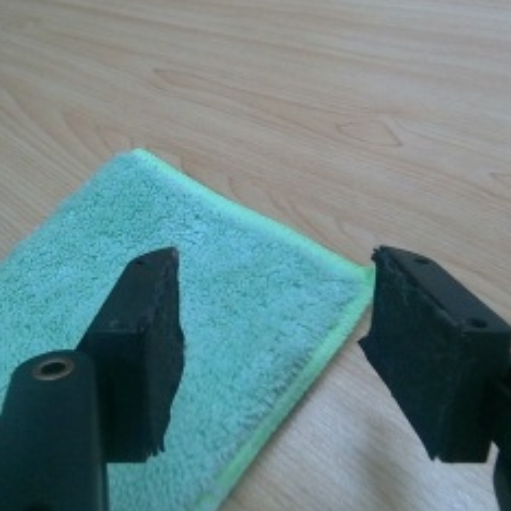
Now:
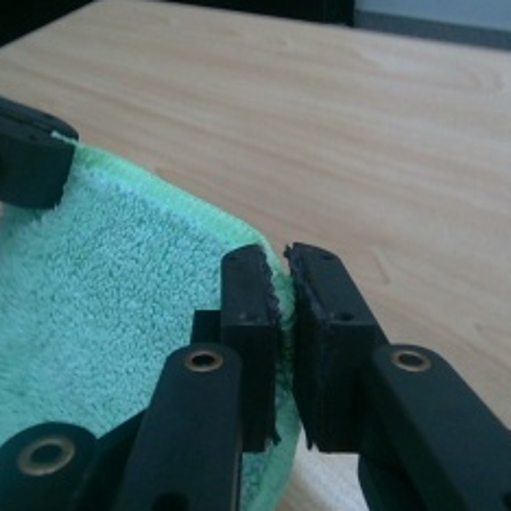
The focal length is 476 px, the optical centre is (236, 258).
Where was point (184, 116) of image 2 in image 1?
[177, 20]
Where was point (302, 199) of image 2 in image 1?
[307, 82]
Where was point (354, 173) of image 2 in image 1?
[358, 55]
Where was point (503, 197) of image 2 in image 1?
out of view
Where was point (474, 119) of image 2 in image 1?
out of view
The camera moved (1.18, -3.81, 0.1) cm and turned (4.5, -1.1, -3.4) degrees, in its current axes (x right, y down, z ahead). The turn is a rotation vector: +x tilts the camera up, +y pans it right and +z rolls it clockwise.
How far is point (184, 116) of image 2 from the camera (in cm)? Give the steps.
In image 1: (177, 20)
Lens distortion: small
Corrected for the turn = (177, 20) rotated by (-4.5, 1.1, 3.4) degrees = (201, 63)
Disparity in y = 63 - 116 = -53 px
Pixels from centre = 63 - 258 = -195 px
Depth = (focal length * move down - pixels from centre * move ahead) / disparity = (476 * (-3.81) - (-195) * 0.1) / (-53) = (-1813.56 - (-19.5)) / (-53) = -1794.06 / (-53) = 33.9 cm
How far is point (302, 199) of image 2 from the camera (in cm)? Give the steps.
In image 1: (307, 82)
Lens distortion: small
Corrected for the turn = (307, 82) rotated by (-4.5, 1.1, 3.4) degrees = (323, 128)
Disparity in y = 128 - 199 = -71 px
Pixels from centre = 128 - 258 = -130 px
Depth = (focal length * move down - pixels from centre * move ahead) / disparity = (476 * (-3.81) - (-130) * 0.1) / (-71) = (-1813.56 - (-13)) / (-71) = -1800.56 / (-71) = 25.4 cm
